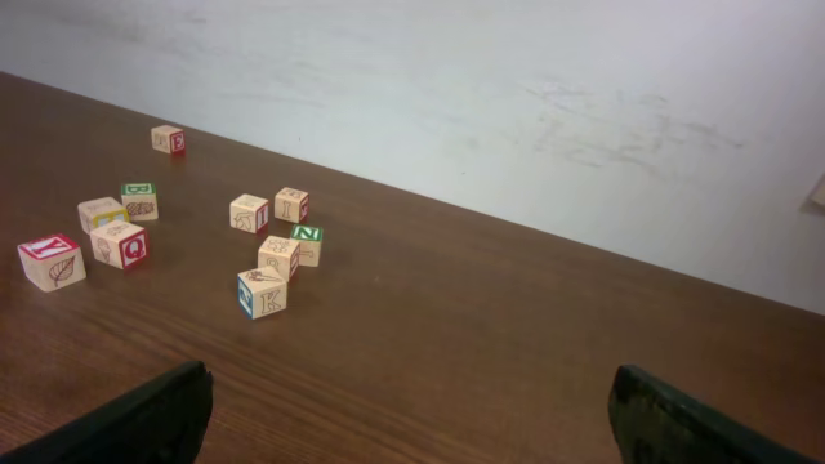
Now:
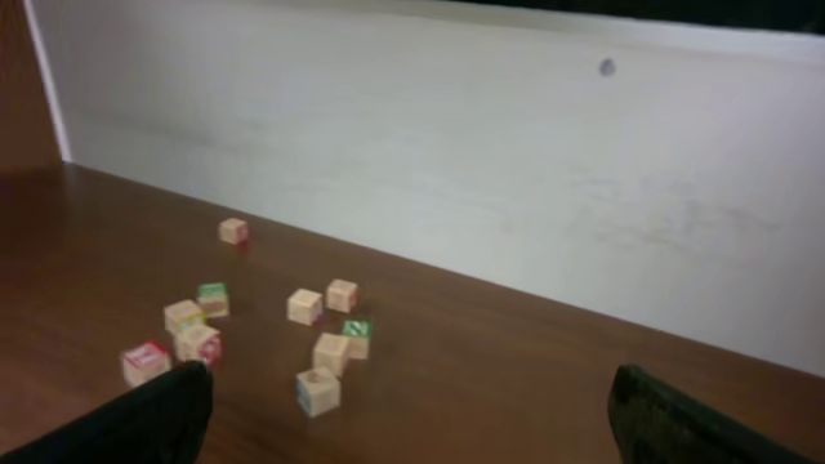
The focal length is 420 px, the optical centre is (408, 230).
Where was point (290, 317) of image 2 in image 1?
[232, 224]
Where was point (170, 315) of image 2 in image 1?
[85, 210]
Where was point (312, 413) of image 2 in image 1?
[255, 313]
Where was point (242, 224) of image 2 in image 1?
[178, 132]
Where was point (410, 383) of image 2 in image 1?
[365, 289]
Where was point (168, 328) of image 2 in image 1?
[82, 225]
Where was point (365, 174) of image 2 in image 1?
[318, 81]
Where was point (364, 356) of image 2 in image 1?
[314, 263]
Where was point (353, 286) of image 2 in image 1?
[304, 195]
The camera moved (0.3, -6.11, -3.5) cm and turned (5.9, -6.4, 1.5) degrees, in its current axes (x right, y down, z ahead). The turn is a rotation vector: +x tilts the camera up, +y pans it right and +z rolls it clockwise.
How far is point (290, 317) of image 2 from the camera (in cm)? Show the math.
Same point in image 1: (232, 224)
Lens distortion: small
Without the rotation = (232, 224) rotated by (-5.9, 6.4, -1.5) degrees = (285, 271)
Shift in y = 271 - 317 = -46 px
Pixels from centre = 271 - 230 = 41 px
Depth = (focal length * move down - pixels from centre * move ahead) / shift = (420 * (-6.11) - 41 * (-3.5)) / (-46) = (-2566.2 - (-143.5)) / (-46) = -2422.7 / (-46) = 52.7 cm
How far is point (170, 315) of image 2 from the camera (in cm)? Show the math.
Same point in image 1: (85, 210)
Lens distortion: small
Without the rotation = (85, 210) rotated by (-5.9, 6.4, -1.5) degrees = (154, 260)
Shift in y = 260 - 315 = -55 px
Pixels from centre = 260 - 230 = 30 px
Depth = (focal length * move down - pixels from centre * move ahead) / shift = (420 * (-6.11) - 30 * (-3.5)) / (-55) = (-2566.2 - (-105)) / (-55) = -2461.2 / (-55) = 44.7 cm
